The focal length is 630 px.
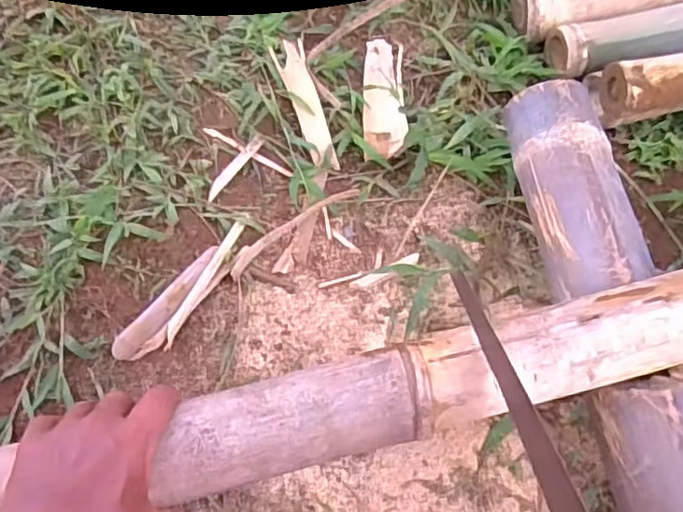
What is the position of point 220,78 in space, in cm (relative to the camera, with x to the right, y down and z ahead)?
(-16.3, -23.9, 84.9)

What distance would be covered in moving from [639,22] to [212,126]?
2.005 feet

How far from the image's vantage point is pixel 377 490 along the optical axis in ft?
2.011

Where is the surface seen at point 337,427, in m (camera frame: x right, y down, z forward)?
(-0.003, 0.128, 0.472)

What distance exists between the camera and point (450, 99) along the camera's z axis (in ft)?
2.836

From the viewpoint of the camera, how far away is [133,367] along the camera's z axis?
0.655 metres

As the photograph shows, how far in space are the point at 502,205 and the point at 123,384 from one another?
0.496 m

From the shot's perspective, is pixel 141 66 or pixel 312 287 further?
pixel 141 66

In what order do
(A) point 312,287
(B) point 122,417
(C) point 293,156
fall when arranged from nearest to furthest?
(B) point 122,417 < (A) point 312,287 < (C) point 293,156

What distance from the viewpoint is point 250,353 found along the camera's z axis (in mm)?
677

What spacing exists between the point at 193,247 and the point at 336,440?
1.117 feet

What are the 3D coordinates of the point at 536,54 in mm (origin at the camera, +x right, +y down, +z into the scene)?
(286, -295, 929)

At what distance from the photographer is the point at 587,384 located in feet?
1.665

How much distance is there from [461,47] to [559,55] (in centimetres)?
13.7

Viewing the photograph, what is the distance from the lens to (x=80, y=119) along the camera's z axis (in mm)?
799

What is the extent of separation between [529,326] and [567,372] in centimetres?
4.6

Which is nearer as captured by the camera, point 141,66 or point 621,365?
point 621,365

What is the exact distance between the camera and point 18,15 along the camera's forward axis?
0.879m

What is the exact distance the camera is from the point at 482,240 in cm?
75.6

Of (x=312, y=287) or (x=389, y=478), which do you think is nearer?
(x=389, y=478)

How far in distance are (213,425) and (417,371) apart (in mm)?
158

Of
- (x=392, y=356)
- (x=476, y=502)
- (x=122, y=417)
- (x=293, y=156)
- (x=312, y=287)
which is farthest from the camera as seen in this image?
(x=293, y=156)

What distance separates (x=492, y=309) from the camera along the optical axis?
72.9cm
